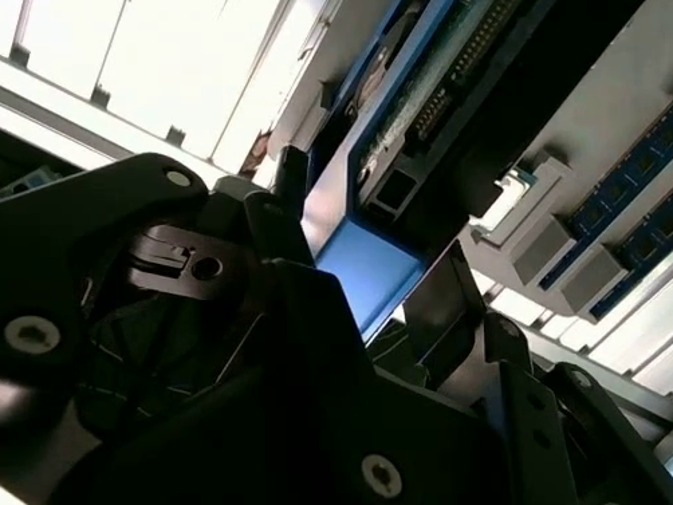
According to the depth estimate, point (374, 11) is 23.3 centimeters from the camera.
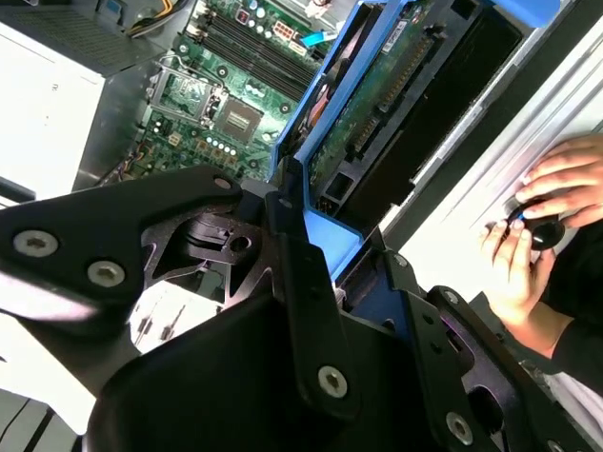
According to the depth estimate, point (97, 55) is 28.0 centimeters from the camera.
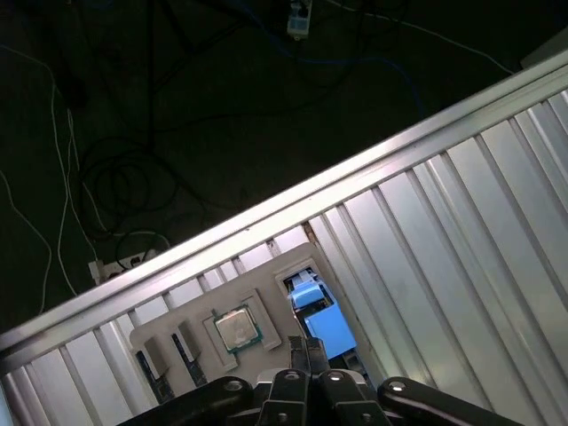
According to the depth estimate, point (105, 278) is 117.1 centimeters from the camera.
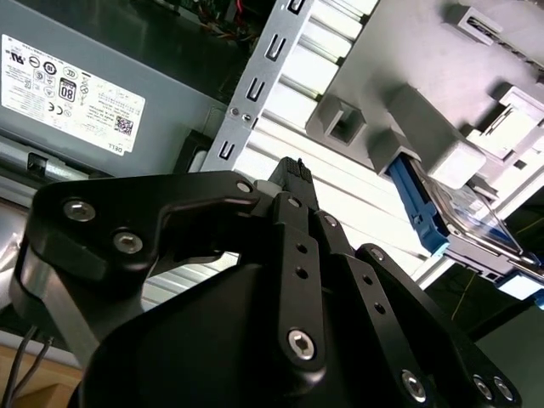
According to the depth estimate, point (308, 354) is 6.3 centimeters from the camera.
